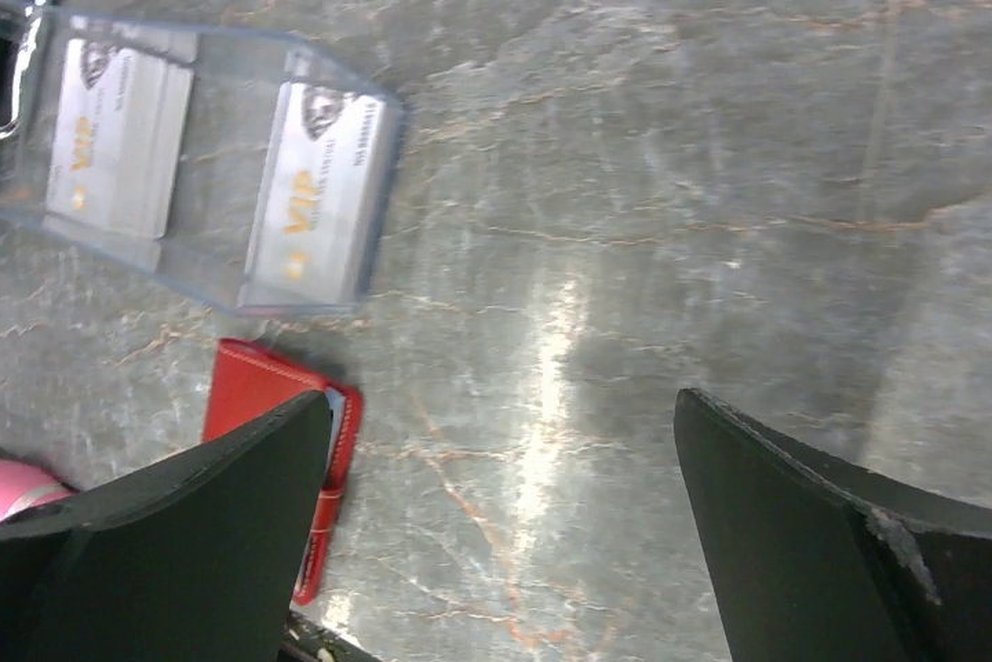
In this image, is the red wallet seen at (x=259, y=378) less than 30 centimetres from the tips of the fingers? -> Yep.
